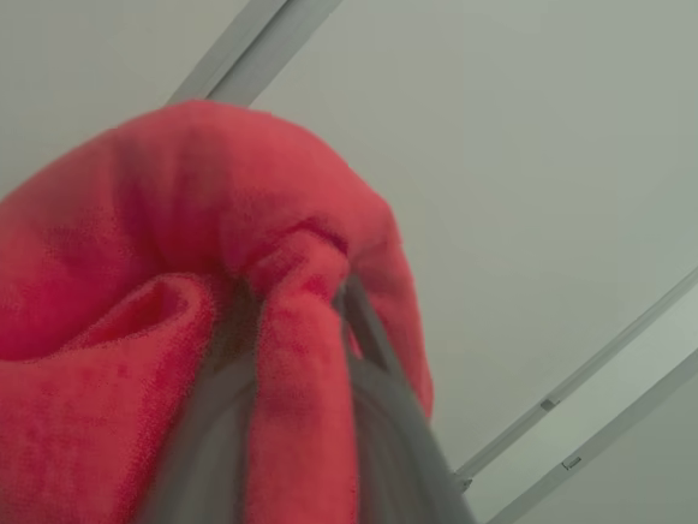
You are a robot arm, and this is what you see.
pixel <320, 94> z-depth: 0.616 meters
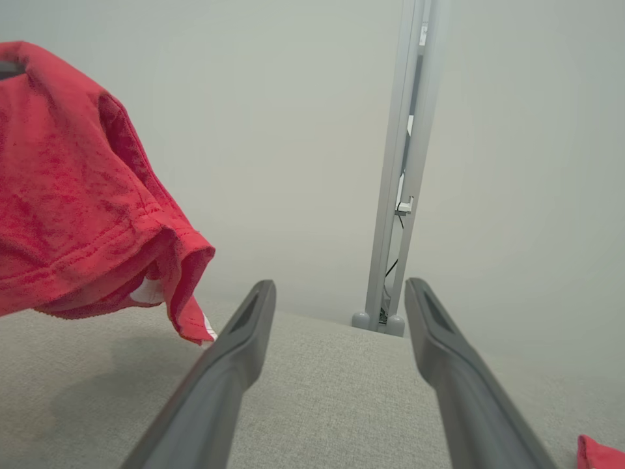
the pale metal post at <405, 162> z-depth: 0.594 meters
